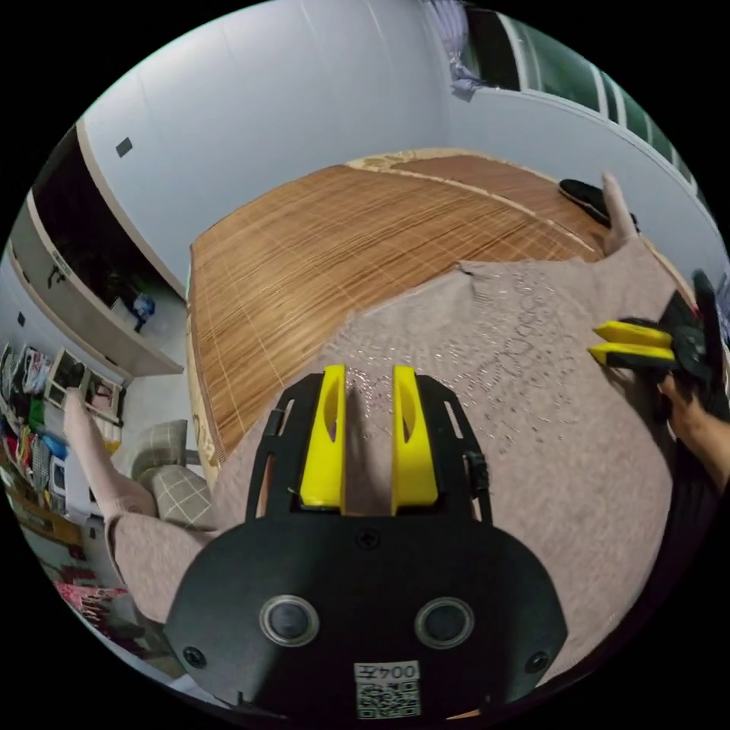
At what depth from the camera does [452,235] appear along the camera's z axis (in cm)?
39.1

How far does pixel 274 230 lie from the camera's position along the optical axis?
0.561 metres

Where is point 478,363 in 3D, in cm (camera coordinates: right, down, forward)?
(14.1, -0.9, 24.9)

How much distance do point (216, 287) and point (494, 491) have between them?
68.8cm

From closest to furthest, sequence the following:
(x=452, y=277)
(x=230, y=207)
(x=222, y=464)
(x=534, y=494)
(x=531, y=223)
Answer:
(x=534, y=494) < (x=222, y=464) < (x=452, y=277) < (x=531, y=223) < (x=230, y=207)

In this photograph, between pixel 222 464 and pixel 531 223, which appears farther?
pixel 531 223

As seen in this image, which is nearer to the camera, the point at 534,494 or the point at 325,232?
the point at 534,494

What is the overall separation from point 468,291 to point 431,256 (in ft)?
0.379

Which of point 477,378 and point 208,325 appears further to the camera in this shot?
point 208,325

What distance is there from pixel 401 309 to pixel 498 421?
204 mm

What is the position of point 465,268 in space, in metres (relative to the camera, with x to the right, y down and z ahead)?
(0.171, -0.178, 0.324)

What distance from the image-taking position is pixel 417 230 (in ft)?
1.366

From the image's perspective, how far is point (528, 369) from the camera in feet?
0.770

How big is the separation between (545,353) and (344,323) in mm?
295

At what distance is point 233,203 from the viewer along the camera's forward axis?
116.5 cm

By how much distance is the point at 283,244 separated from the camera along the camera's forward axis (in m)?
0.489

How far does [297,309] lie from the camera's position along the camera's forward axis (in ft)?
1.138

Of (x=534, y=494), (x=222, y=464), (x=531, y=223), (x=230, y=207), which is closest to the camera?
(x=534, y=494)

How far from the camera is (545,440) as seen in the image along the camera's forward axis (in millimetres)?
194

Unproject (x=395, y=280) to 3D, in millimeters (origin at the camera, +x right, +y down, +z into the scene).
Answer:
(49, -154, 344)

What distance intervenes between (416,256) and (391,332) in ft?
0.634

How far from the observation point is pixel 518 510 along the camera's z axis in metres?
0.167

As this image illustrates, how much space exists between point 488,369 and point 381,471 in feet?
0.584
